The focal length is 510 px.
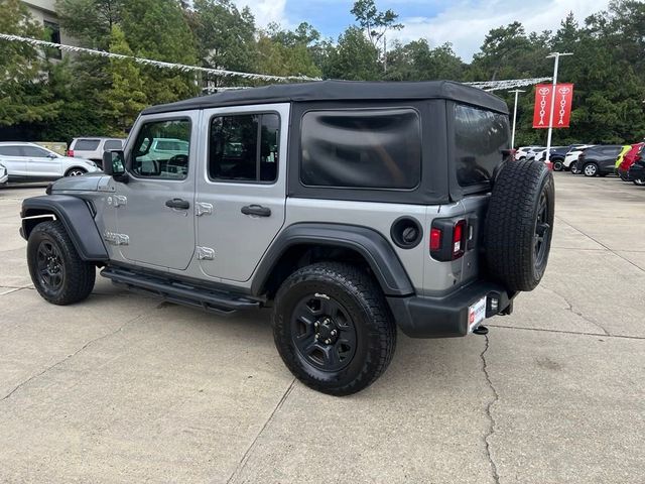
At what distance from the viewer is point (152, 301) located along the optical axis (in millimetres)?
5199

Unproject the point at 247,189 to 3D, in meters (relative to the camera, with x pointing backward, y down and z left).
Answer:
(-3.55, -0.37, 0.53)

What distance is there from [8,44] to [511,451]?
2566 centimetres

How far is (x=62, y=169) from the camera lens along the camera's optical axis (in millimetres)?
17312

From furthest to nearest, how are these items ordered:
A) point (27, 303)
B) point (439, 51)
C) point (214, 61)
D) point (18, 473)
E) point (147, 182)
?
point (439, 51), point (214, 61), point (27, 303), point (147, 182), point (18, 473)

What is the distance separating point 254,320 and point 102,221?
5.46ft

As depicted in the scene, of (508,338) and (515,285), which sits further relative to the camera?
(508,338)

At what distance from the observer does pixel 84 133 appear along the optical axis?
2795 centimetres

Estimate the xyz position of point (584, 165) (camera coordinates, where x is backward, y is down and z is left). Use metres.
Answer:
(-27.12, -4.08, -14.03)

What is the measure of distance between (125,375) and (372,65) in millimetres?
66116

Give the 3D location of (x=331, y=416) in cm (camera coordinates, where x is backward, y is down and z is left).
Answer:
(-306, 106, -5)

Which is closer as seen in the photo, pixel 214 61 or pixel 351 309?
pixel 351 309

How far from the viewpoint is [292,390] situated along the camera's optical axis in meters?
3.37

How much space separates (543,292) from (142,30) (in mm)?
27917

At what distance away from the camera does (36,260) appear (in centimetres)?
507

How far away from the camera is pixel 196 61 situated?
31.8m

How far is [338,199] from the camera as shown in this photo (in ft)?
10.4

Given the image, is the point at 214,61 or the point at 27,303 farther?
the point at 214,61

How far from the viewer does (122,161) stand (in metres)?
4.33

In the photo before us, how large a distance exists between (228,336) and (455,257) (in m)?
2.21

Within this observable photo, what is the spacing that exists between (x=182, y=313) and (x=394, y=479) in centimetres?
292

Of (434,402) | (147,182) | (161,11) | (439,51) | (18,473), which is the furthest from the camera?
(439,51)

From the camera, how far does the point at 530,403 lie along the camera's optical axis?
3.22m
